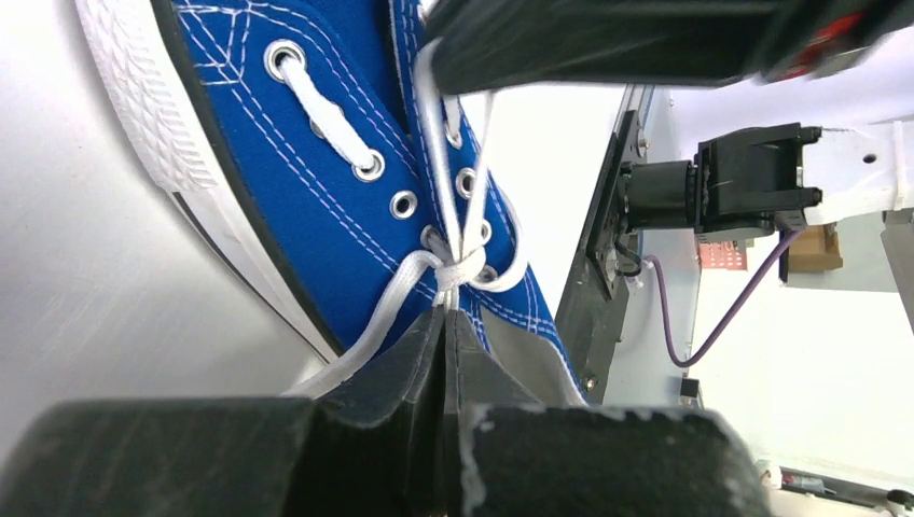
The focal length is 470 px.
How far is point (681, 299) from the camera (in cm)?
77.0
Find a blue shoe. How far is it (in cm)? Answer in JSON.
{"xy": [303, 144], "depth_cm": 12.1}
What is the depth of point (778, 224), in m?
0.35
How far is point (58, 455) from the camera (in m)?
0.03
